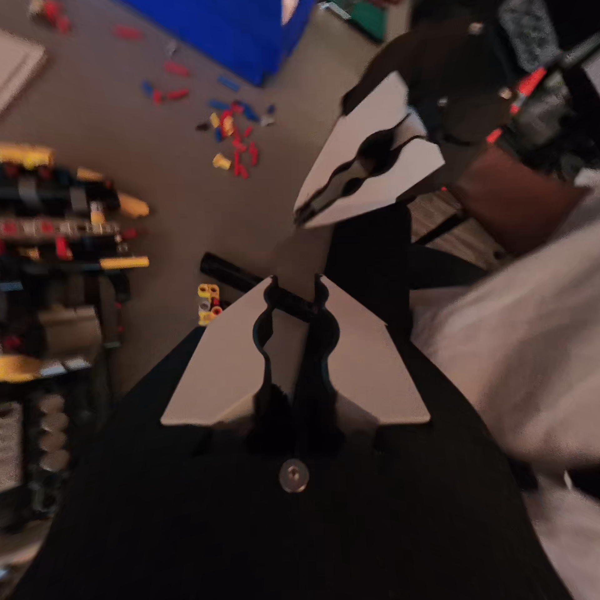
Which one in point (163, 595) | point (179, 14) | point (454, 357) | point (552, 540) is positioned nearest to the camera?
point (163, 595)

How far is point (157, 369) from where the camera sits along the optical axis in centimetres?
7.7

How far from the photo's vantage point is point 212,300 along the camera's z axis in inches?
7.20

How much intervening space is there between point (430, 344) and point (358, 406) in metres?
0.178

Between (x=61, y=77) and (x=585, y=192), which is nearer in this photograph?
(x=61, y=77)

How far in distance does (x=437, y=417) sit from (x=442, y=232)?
746 millimetres

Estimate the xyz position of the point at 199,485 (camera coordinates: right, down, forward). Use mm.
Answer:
(-19, 35, 48)

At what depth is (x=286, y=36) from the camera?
301mm

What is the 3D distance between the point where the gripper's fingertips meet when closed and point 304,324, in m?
0.085

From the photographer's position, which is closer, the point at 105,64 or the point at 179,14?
the point at 105,64

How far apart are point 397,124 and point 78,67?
0.964ft

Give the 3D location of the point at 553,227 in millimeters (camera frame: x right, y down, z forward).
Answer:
(259, -74, 257)

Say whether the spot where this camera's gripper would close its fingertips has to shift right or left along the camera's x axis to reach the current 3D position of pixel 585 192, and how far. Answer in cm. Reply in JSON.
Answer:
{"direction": "right", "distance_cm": 28.1}

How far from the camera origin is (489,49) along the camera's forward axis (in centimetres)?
15.2

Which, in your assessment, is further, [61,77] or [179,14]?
[179,14]

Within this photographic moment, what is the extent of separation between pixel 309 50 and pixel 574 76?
49.4cm

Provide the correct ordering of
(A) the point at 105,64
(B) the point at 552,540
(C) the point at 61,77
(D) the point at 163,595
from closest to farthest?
(D) the point at 163,595, (B) the point at 552,540, (C) the point at 61,77, (A) the point at 105,64

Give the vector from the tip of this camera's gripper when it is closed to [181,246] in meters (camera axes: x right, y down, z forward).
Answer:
(-0.099, -0.030, 0.057)

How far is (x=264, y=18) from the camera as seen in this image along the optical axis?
0.264 metres

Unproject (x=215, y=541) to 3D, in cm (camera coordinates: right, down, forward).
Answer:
(-1.4, 4.0, 4.1)

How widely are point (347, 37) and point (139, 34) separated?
1.399ft

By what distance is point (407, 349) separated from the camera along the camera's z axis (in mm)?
85

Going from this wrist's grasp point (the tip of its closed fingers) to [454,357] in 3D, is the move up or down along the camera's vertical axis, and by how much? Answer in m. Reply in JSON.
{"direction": "down", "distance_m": 0.061}

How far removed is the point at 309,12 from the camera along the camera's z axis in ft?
1.191

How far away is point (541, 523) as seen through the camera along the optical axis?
13.0 centimetres

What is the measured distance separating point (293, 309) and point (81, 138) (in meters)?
0.226

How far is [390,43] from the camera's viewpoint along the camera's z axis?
5.88 inches
